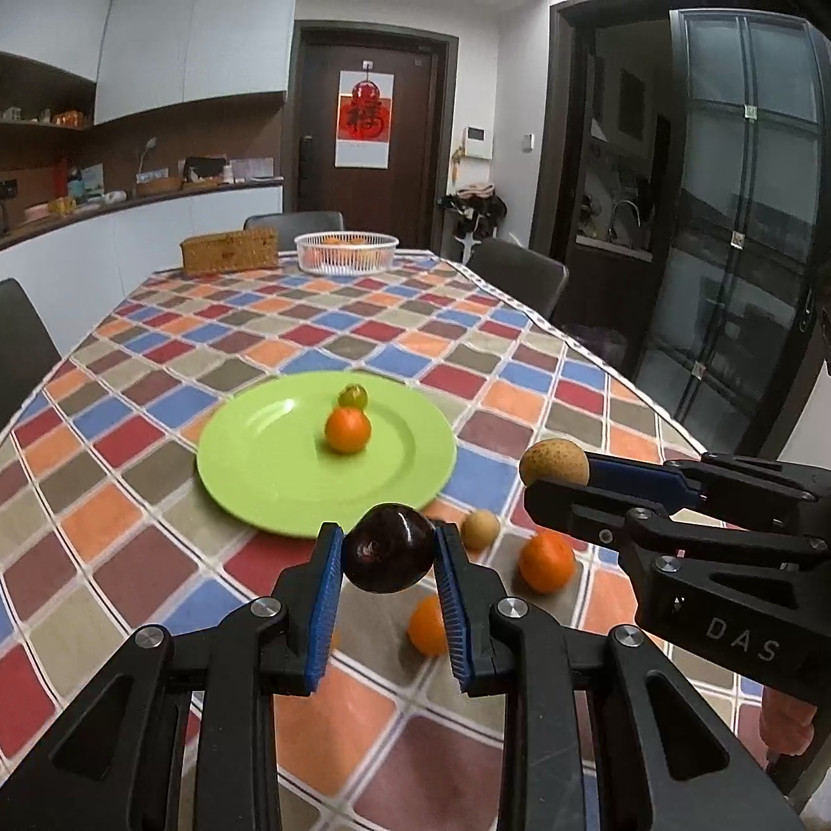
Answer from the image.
Depth comparison of the dark purple plum and the small tan fruit: the farther is the small tan fruit.
Depth comparison of the checkered tablecloth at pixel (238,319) and the green plate: the farther is the checkered tablecloth.
Depth comparison of the wicker box and the small green-orange citrus: the farther is the wicker box.
The estimated depth of the white basket from the camera is 80.3 cm.
